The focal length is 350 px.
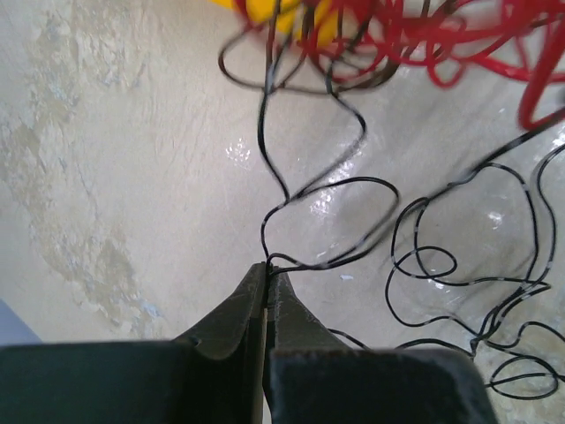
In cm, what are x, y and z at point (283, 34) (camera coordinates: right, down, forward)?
(-0.2, -9.5, 17.9)

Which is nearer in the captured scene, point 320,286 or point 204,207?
point 320,286

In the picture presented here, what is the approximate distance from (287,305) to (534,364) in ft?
0.490

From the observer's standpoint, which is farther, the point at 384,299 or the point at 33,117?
the point at 33,117

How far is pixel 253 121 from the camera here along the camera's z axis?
20.0 centimetres

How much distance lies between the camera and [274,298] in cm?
10.4

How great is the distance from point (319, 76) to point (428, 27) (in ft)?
0.179

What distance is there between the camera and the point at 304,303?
0.217 metres

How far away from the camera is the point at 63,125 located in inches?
10.62

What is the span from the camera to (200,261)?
0.802 ft

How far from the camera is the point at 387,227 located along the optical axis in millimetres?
183

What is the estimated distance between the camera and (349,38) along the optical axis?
166 mm

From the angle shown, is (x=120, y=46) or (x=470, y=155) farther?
(x=120, y=46)

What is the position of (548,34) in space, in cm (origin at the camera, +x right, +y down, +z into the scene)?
(10.4, -7.2, 13.6)

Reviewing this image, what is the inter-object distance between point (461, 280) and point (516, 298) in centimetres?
2.5

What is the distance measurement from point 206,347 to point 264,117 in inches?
6.02

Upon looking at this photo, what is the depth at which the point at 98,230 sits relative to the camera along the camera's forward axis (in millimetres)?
283
